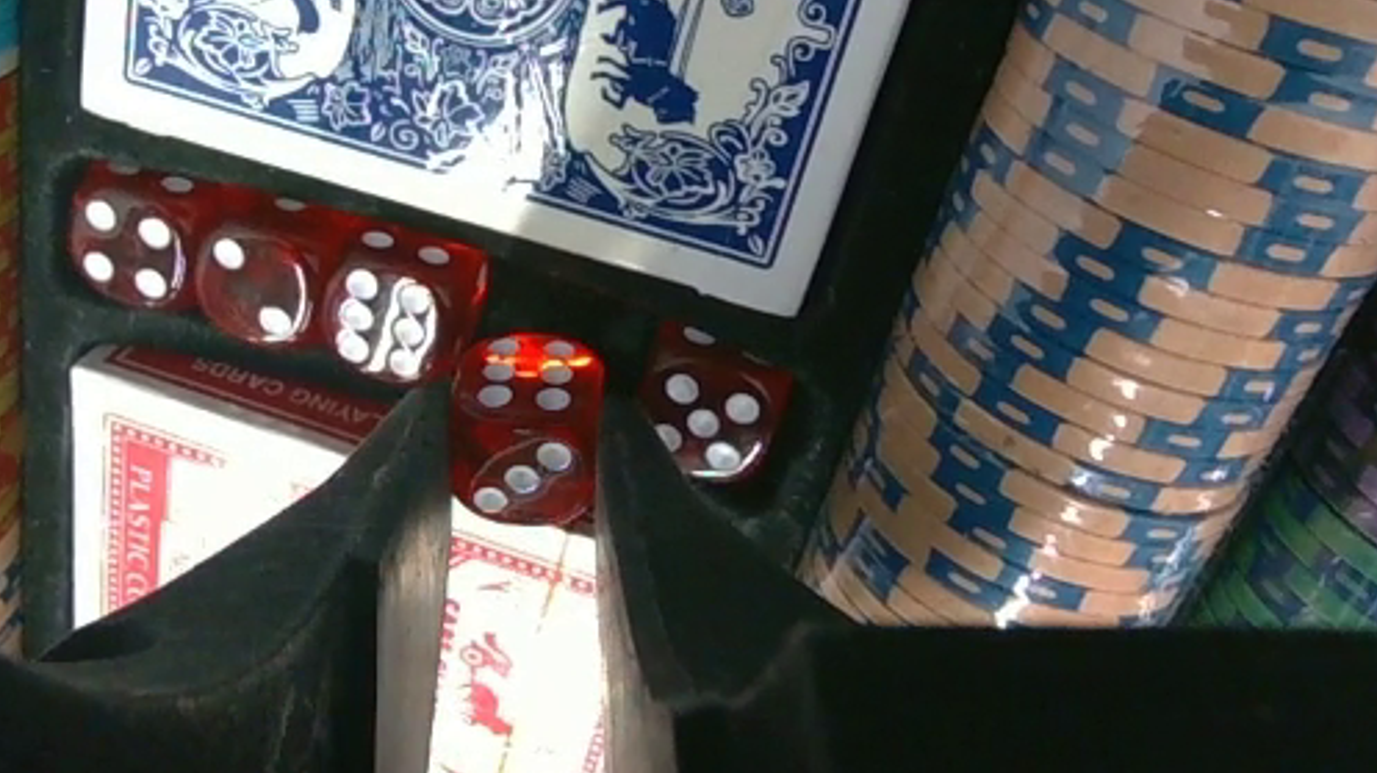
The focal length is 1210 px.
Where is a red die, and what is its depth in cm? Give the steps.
Position in the image: (527, 394)
Opposite edges: (520, 523), (533, 332)
Size in the image = √((533 − 520)² + (523 − 332)²) = 191 px
Physical size ≈ 2.3 cm
Distance from the camera = focal length × physical size ÷ size in the image = 1210 × 2.3 ÷ 191 = 14.6 cm
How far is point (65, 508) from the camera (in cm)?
17.9
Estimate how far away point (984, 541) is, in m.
0.122
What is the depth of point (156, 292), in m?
0.157
